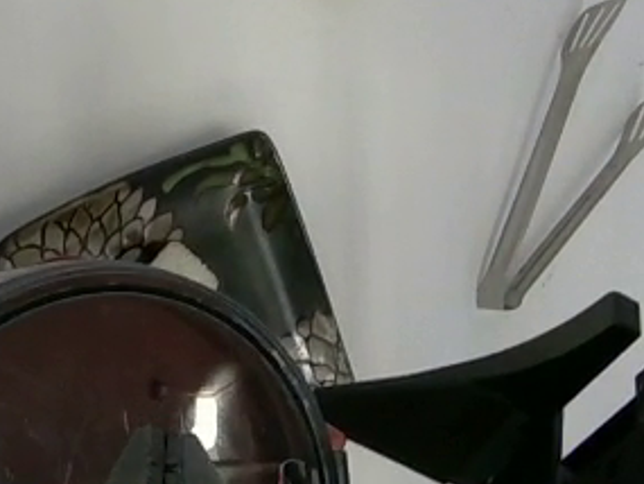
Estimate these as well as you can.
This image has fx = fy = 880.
Query: Quick sanity check: the spot at 486,21 more than 2000mm out from the camera? Yes or no?
Result: no
Query: For this image, determine the depth of the spot at 197,340. [mm]
Result: 222
Query: Find the distance between the spot at 10,467 and the camera. [mm]
Result: 192
Query: Report the point-to-point distance between the spot at 579,102 and the lunch box @ 21,442. [mm]
Result: 648
Query: Along the viewing direction, how far away is the spot at 432,191? [mm]
Result: 650
Query: Give me the depth of the lunch box @ 21,442. [mm]
Result: 193
